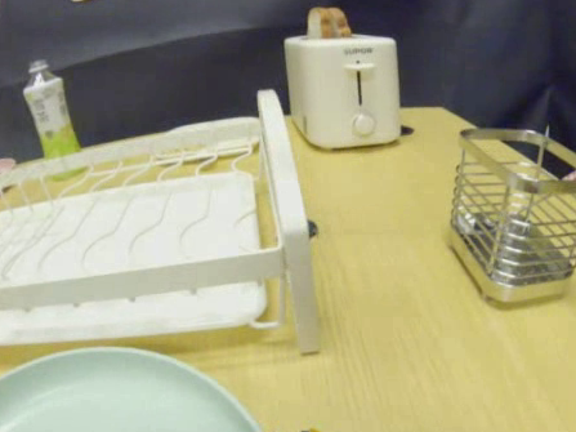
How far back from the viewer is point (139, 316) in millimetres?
226

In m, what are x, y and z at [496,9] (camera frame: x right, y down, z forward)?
(0.456, -0.558, 0.733)

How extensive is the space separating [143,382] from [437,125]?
0.620 m

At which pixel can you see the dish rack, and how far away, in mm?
[74, 240], 353 mm

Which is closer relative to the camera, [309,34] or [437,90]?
[309,34]

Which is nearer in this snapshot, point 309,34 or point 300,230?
point 300,230

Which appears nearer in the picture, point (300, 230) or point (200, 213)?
point (300, 230)

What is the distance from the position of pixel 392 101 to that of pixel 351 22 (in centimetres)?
39.3

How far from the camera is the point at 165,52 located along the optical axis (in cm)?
73.6

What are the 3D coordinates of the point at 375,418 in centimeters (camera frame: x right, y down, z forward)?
(4.2, 10.8, 17.2)

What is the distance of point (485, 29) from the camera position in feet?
2.484

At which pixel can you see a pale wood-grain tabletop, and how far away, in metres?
[434, 382], 0.193 metres

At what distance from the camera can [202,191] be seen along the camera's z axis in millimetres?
418

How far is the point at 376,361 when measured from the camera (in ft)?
0.693

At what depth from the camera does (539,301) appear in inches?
9.62

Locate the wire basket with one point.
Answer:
(523, 219)

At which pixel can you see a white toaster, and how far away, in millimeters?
(343,87), 475 millimeters

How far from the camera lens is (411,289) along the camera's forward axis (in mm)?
273

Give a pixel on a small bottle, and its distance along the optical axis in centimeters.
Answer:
(49, 111), 51.6 centimeters

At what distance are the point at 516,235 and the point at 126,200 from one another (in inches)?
14.46

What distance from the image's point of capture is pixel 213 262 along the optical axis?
0.197 m

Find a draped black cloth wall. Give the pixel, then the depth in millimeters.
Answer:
(563,21), 696 millimeters

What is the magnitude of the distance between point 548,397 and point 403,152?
410 mm
